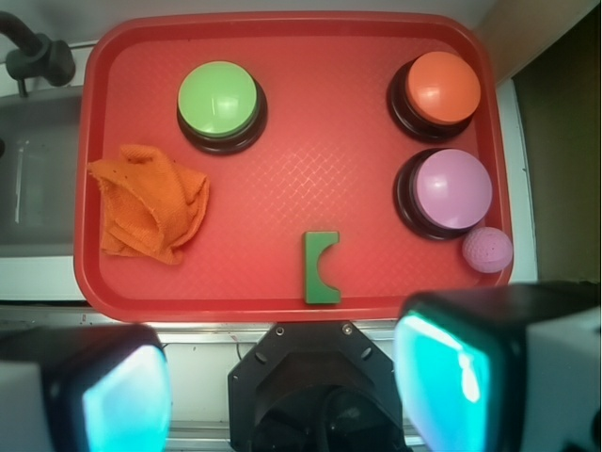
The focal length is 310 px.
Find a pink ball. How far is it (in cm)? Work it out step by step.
Pixel: (486, 250)
Endpoints: (487, 227), (487, 273)
Size in the image = 273 - 227 = 46 px
True size ~ 4.2 cm
Distance from the camera = focal length * true size / size in the image = 310 * 4.2 / 46 = 28.3 cm
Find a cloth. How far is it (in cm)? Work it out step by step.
Pixel: (150, 203)
Endpoints: (101, 195), (205, 213)
Size in the image = sqrt((205 - 101)**2 + (213 - 195)**2) = 106 px
True size ~ 10.0 cm
Distance from the camera = focal length * true size / size in the image = 310 * 10.0 / 106 = 29.2 cm
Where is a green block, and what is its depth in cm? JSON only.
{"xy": [312, 268], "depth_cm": 27.8}
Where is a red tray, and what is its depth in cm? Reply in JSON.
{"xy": [281, 39], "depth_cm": 32.0}
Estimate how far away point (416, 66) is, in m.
0.283
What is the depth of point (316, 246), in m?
0.280
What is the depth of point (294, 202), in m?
0.301
